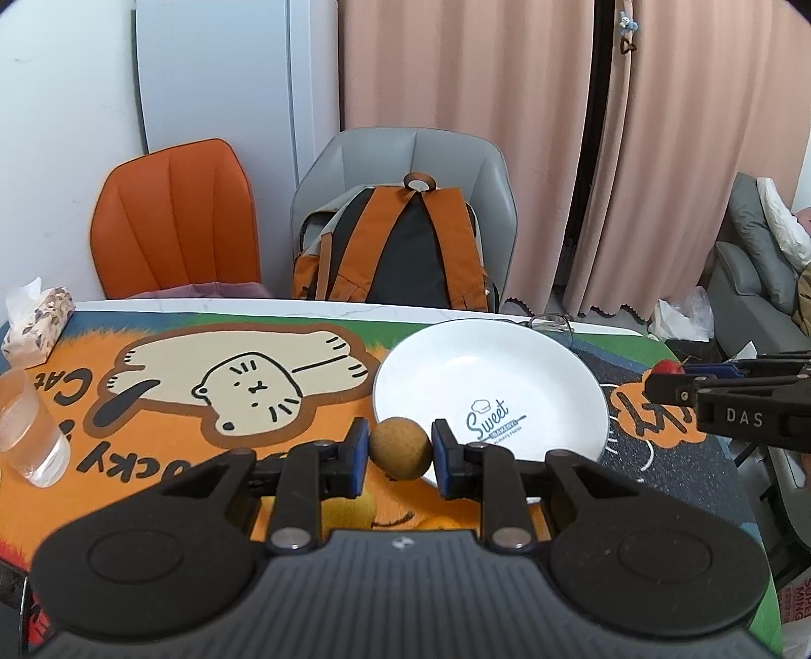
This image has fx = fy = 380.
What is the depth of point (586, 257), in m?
1.50
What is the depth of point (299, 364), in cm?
39.2
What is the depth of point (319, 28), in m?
0.78
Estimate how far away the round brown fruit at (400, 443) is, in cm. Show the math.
Real size: about 2.5 cm
Opposite edges: (400, 417), (400, 480)
Size in pixels = 480 - 417 = 63 px
Depth = focal length * real size / size in pixels = 380 * 2.5 / 63 = 15.1 cm
